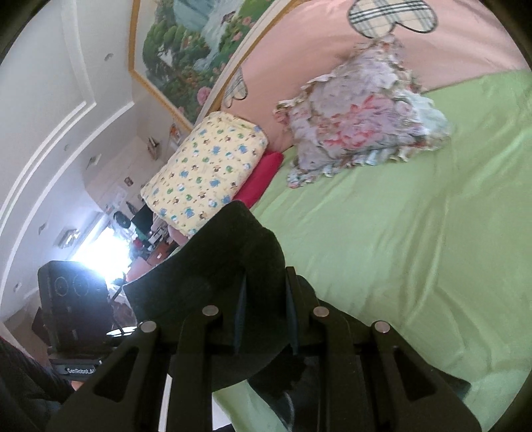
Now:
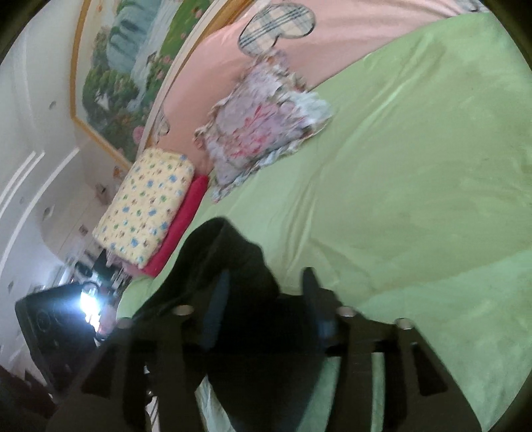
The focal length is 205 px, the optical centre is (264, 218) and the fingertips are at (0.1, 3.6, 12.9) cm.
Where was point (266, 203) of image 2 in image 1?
[372, 214]
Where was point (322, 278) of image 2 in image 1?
[447, 343]
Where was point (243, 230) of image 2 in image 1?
[338, 237]
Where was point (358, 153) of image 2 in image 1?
[490, 199]
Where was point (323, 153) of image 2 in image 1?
[443, 177]
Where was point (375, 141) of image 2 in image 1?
[506, 194]
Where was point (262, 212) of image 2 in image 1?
[367, 224]
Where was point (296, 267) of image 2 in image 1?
[419, 318]
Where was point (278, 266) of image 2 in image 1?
[393, 307]
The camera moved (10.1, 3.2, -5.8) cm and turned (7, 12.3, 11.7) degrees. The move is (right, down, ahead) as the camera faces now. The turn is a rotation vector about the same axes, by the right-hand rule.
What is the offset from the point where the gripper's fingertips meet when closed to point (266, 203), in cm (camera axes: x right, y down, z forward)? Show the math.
Same point in image 1: (372, 214)
Lens distortion: too large to triangulate
Estimated depth ≈ 38.7 cm
Right of the camera = (x - centre x) × depth / focal length = (266 - 264) × 38.7 / 205 = 0.4 cm
Down from the camera = (y - centre y) × depth / focal length = (203 - 218) × 38.7 / 205 = -2.8 cm
From the fingertips = (right, down, depth) - fingertips = (0.4, -2.8, 38.7) - (0.1, 3.6, 12.9) = (0.3, -6.4, 25.8) cm
Between the fingers? no
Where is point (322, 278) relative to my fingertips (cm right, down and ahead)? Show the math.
Same point in image 1: (447, 343)
Lens distortion: too large to triangulate
Estimated depth ≈ 17.2 cm
Right of the camera ≈ 5.1 cm
Down from the camera ≈ 5.3 cm
From the fingertips = (right, down, depth) - fingertips = (5.1, 5.3, 17.2) - (0.1, 3.6, 12.9) = (5.0, 1.7, 4.3) cm
Between the fingers? no
